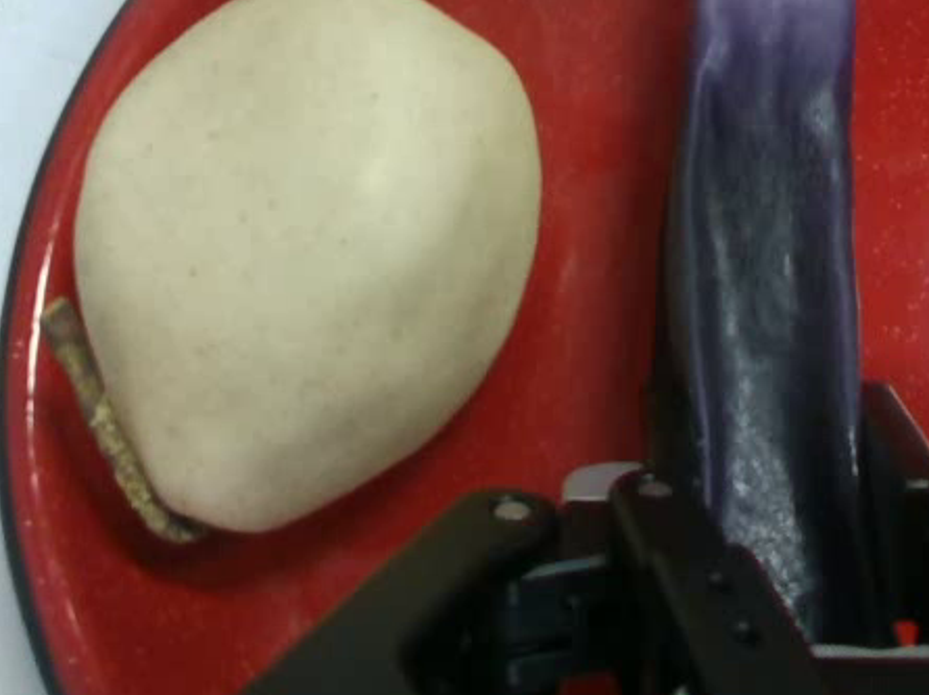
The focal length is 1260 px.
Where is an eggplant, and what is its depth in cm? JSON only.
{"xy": [756, 401], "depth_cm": 17.8}
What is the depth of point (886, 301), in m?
0.232
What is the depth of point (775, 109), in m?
0.195
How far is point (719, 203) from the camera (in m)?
0.191
